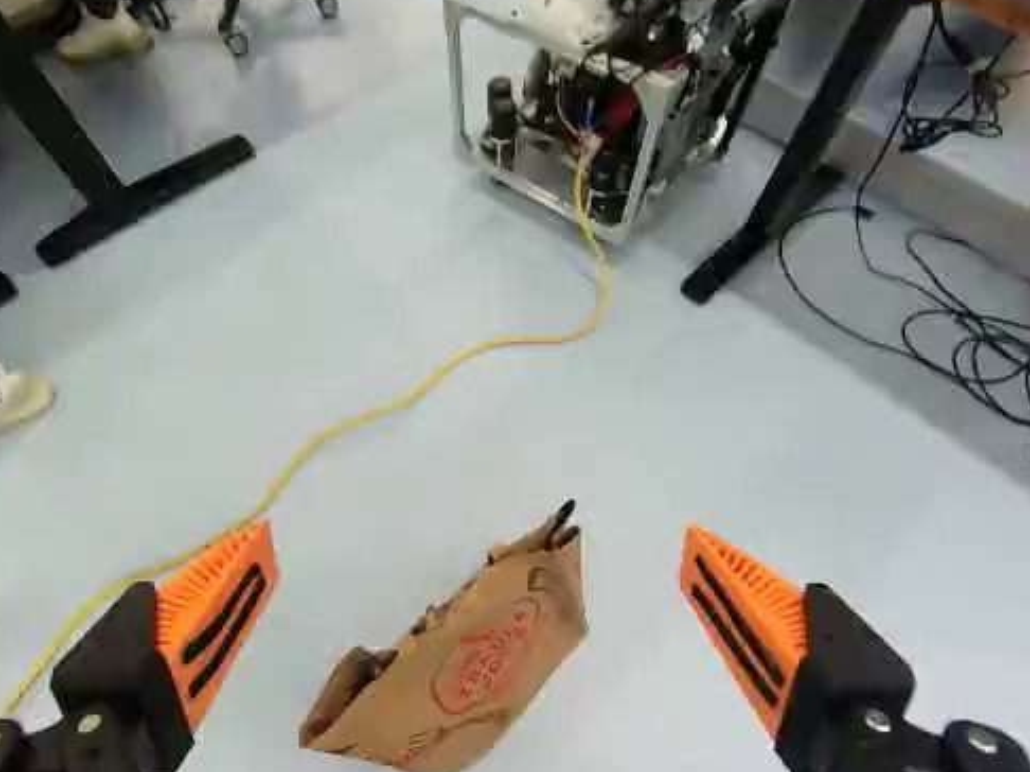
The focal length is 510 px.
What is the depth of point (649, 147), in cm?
90.3
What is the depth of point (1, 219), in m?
1.29
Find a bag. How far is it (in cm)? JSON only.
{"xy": [482, 669], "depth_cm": 65.1}
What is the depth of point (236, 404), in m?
1.02
